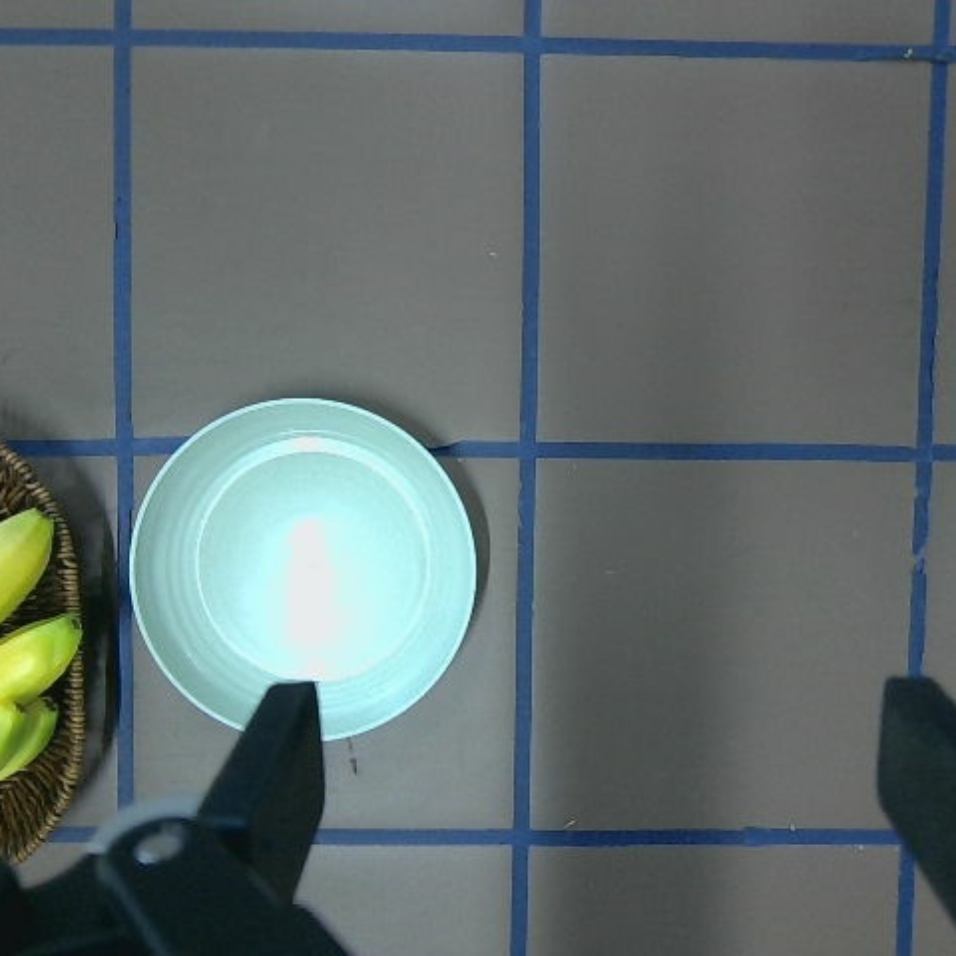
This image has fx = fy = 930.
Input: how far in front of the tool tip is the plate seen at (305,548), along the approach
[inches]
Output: 15
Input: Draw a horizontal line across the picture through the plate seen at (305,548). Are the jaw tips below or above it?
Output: below
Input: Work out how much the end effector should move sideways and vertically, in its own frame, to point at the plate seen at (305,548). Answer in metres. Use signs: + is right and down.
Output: -0.15, 0.08
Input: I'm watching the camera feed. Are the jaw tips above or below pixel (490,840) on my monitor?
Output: above
